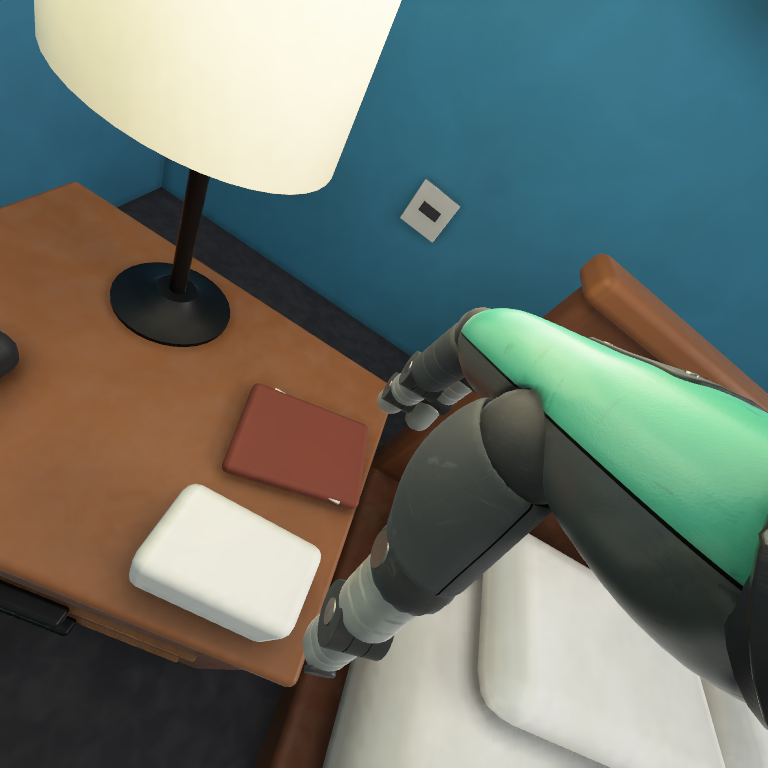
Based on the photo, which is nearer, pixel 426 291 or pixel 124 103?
pixel 124 103

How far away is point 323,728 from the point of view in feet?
2.664

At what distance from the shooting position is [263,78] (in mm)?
295

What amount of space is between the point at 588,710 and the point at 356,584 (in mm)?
898

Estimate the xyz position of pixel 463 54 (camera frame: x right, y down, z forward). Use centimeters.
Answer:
(23.4, -97.0, 110.5)

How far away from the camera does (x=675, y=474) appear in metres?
0.062

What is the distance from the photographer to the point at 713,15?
0.937m

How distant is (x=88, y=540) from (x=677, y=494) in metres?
0.556

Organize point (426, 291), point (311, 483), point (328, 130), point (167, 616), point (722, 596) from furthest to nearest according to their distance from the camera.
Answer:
point (426, 291), point (311, 483), point (167, 616), point (328, 130), point (722, 596)

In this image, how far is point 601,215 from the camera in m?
1.293

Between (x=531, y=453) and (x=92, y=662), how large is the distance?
1.143m

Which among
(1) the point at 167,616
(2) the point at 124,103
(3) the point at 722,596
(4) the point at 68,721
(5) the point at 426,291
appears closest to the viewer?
(3) the point at 722,596

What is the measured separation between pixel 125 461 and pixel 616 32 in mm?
1498

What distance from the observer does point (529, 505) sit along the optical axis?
0.092m

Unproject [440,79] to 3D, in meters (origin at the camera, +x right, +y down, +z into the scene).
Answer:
(0.174, -0.939, 1.157)

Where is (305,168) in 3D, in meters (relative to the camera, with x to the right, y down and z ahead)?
(-0.080, -0.220, 0.382)

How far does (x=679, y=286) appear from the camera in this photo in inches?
54.42

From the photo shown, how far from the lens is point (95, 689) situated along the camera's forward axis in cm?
79.3

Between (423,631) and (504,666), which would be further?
(423,631)

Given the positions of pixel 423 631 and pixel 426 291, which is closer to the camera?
pixel 423 631

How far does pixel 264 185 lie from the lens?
1.209 ft

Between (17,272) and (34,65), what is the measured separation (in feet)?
2.568

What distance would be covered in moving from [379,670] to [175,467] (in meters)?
0.578
